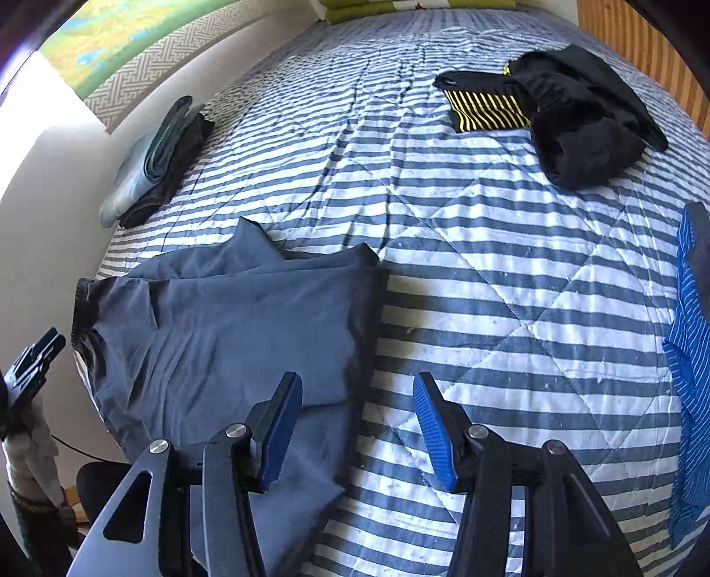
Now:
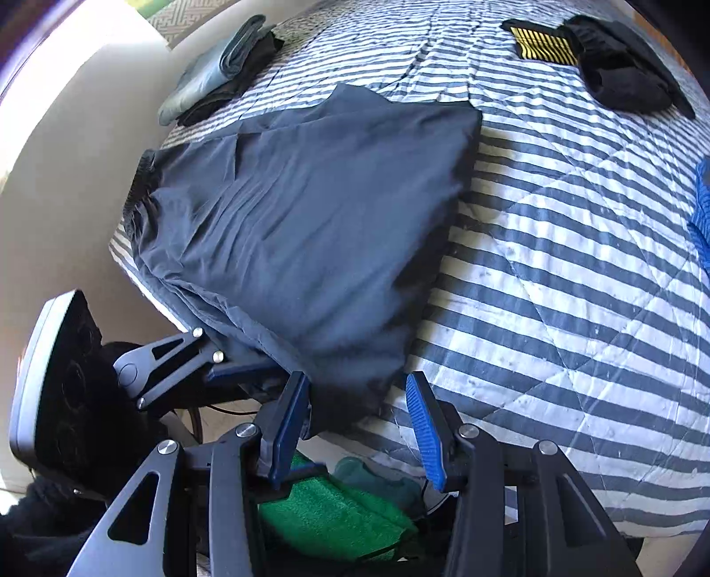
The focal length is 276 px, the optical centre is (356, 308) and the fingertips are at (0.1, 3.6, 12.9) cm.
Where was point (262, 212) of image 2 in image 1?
[181, 382]
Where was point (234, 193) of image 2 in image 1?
[160, 345]
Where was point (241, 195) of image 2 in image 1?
[165, 350]
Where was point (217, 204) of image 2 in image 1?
[147, 356]
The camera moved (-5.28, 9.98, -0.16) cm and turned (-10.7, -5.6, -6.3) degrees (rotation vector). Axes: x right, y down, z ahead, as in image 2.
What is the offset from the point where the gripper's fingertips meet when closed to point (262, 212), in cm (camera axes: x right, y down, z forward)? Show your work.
In image 1: (181, 382)
Lens distortion: too large to triangulate
Estimated depth ≈ 22.3 cm
Right of the camera ≈ -8.3 cm
Down from the camera ≈ -8.5 cm
Offset = (right, down, depth) - fingertips = (-8.3, -8.5, 22.3) - (0.1, 3.6, 12.9) = (-8.4, -12.1, 9.4) cm
Between the fingers? no
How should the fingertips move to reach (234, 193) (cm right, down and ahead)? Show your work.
In image 1: (160, 345)
Lens distortion: too large to triangulate
Estimated depth ≈ 24.9 cm
Right of the camera ≈ -12.6 cm
Down from the camera ≈ -12.0 cm
Offset = (right, down, depth) - fingertips = (-12.6, -12.0, 24.9) - (0.1, 3.6, 12.9) = (-12.7, -15.6, 12.0) cm
Between the fingers? no
